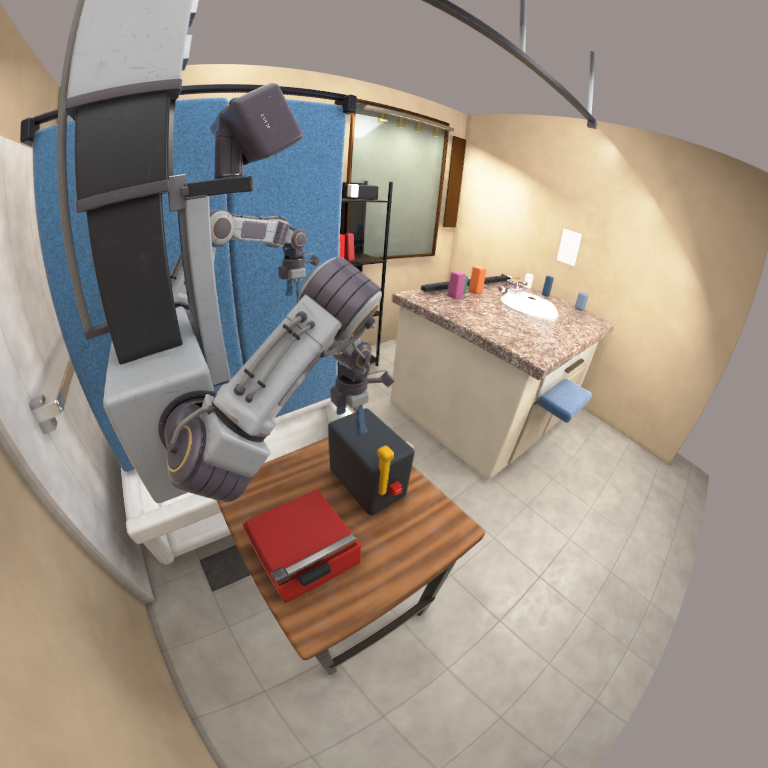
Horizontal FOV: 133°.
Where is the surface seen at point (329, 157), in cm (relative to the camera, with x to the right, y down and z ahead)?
(-21.4, -88.9, 107.8)

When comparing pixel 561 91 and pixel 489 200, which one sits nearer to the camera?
pixel 561 91

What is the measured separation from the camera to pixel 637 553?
1.457 m

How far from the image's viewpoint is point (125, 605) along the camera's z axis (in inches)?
33.93

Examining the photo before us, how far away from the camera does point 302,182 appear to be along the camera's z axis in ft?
3.530

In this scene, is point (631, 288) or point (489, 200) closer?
point (631, 288)

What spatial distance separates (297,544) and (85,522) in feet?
3.123

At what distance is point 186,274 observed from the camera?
417 mm

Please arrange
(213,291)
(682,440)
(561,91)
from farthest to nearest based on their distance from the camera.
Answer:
(682,440) > (561,91) > (213,291)

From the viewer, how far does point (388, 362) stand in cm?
316.1

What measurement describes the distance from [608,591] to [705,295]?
7.029ft

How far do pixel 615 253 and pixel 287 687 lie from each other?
135.07 inches

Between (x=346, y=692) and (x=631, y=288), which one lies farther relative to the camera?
(x=631, y=288)

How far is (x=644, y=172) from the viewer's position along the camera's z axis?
1.595 m

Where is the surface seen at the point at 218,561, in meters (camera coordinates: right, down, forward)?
(-0.840, 0.901, 1.369)

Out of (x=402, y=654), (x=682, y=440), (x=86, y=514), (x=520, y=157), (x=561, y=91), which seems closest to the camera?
(x=86, y=514)

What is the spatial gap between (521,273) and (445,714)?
331.6 centimetres

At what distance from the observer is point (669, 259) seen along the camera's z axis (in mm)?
1714

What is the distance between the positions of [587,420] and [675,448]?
89.8 cm

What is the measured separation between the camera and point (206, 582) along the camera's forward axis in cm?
126.4

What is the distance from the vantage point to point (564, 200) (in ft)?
7.376

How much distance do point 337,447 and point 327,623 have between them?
1.522ft

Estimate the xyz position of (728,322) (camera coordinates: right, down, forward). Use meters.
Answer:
(2.519, -0.450, 1.445)
